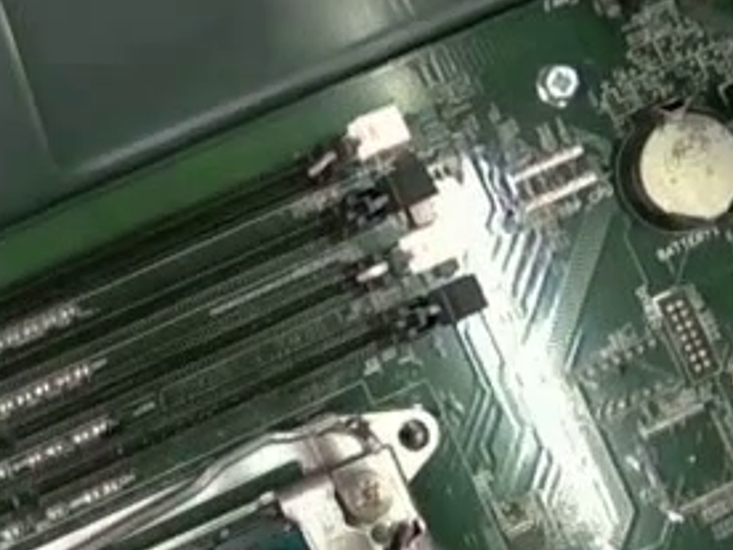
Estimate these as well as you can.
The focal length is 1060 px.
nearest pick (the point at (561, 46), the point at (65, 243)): point at (65, 243)
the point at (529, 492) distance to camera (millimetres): 193
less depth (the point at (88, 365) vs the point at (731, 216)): point at (88, 365)
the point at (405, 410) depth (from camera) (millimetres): 188
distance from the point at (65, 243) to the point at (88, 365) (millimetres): 21
